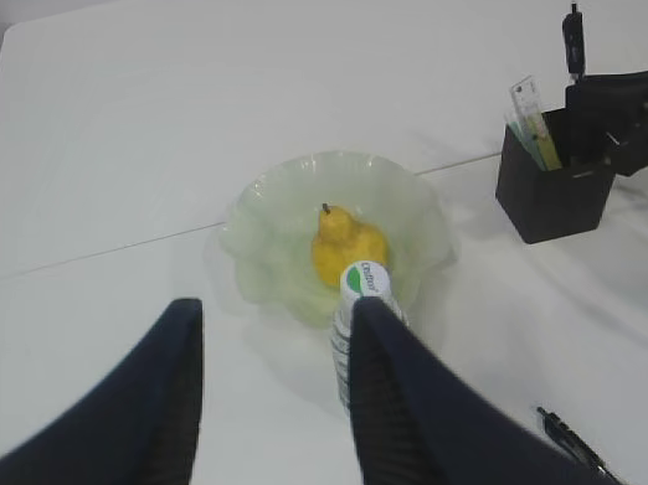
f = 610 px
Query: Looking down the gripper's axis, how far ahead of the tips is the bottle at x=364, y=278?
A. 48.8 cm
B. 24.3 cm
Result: B. 24.3 cm
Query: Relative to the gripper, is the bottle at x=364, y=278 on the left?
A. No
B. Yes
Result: A. No
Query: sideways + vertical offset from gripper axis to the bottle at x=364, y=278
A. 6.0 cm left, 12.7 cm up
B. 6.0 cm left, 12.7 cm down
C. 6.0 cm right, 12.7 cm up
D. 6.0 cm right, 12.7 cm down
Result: D. 6.0 cm right, 12.7 cm down
